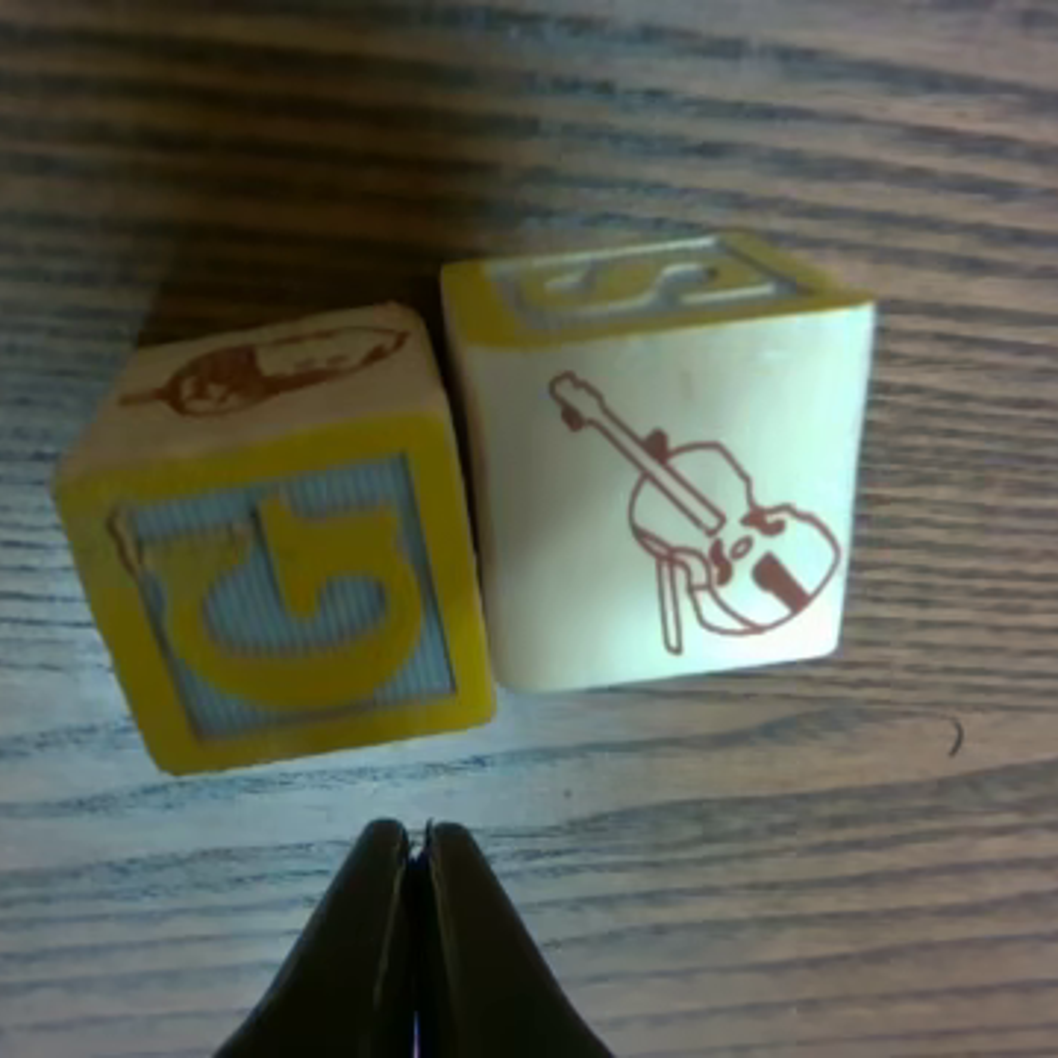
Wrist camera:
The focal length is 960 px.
In the picture, would the yellow-faced block at column 260, row 498 be moved right or left to get to the cream picture block at column 659, row 362?
Answer: Right.
Looking at this image, is the yellow-faced block at column 260, row 498 too wide for a gripper whose fingers open to 46 mm? Write 1 for yes and 0 for no.
Answer: 0
Is the cream picture block at column 659, row 362 narrow enough to fit between gripper fingers opened all the way to 10 mm? Write 1 for yes and 0 for no.
Answer: 0
